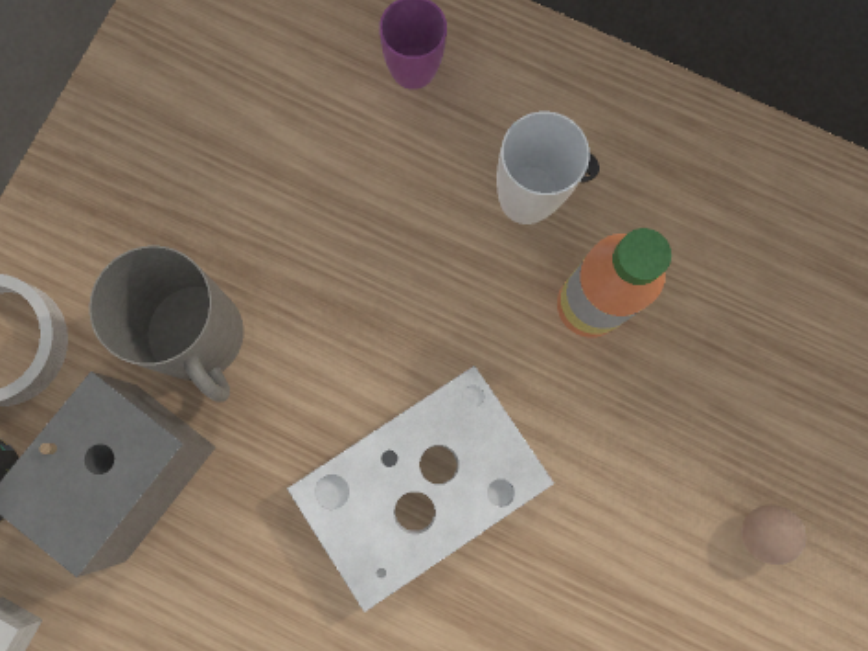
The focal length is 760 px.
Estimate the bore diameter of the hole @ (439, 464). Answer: About 2.7 cm
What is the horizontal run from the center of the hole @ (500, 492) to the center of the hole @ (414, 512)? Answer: About 6.0 cm
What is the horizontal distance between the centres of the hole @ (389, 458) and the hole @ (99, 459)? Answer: About 17.6 cm
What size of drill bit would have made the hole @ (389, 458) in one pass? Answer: About 1.2 cm
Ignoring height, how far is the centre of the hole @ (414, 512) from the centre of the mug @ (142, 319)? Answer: About 20.5 cm
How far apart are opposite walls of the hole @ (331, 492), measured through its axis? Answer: About 2.4 cm
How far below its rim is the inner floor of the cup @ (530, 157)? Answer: About 7.3 cm
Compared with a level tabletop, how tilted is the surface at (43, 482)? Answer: About 0°
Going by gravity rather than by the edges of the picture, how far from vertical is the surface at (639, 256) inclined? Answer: About 90°
